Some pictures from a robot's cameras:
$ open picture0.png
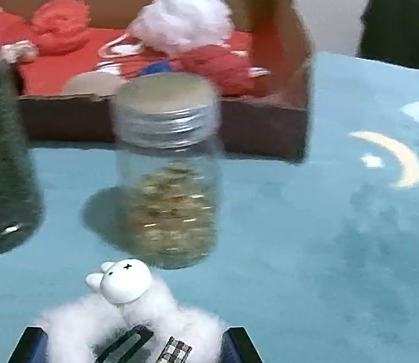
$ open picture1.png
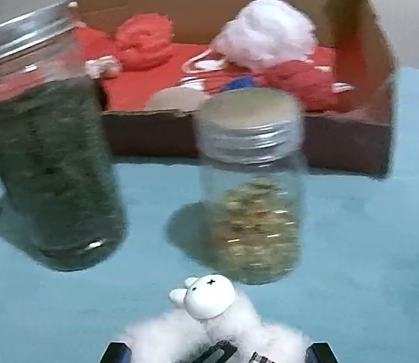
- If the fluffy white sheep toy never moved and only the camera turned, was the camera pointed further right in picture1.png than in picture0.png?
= no
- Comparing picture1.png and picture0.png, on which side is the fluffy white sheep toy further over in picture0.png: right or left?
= left
